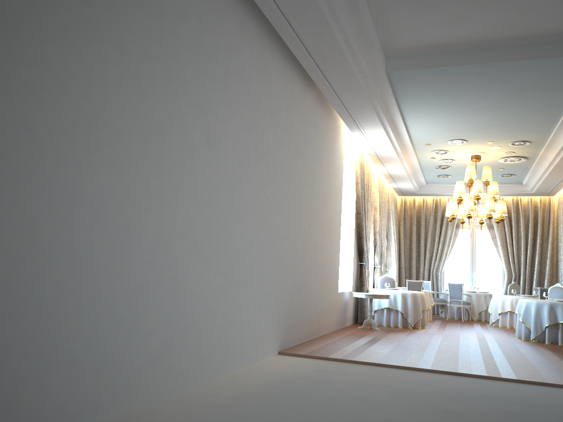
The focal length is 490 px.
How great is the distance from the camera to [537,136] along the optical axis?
420 inches

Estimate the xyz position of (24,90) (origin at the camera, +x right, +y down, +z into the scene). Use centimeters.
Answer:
(-150, -70, 288)

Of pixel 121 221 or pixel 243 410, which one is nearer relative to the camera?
pixel 121 221

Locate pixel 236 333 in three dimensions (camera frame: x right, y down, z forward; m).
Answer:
(-0.52, 1.39, 5.61)

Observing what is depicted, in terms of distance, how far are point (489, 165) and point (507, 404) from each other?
987cm

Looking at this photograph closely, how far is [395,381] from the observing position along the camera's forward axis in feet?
18.3

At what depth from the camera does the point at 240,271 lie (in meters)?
5.71

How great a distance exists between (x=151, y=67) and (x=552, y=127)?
8875mm

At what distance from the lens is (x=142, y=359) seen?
3.98 meters

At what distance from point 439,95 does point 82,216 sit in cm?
697

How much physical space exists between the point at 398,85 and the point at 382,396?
5.31m

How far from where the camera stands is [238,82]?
561 centimetres

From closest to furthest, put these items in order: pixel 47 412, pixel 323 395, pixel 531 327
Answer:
pixel 47 412 < pixel 323 395 < pixel 531 327

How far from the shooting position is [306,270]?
810 centimetres

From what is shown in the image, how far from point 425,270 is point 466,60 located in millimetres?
10740

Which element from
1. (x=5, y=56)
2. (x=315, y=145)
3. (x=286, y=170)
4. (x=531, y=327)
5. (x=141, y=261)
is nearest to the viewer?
(x=5, y=56)

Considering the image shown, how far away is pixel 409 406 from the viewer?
14.7ft

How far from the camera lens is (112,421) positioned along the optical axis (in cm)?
358

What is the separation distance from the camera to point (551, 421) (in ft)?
14.0

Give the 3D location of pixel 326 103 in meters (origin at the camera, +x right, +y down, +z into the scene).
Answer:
(0.83, -2.00, 9.17)

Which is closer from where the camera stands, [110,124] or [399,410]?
[110,124]

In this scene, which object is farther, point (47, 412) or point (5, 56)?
point (47, 412)

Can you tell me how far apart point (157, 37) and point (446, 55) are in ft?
16.3
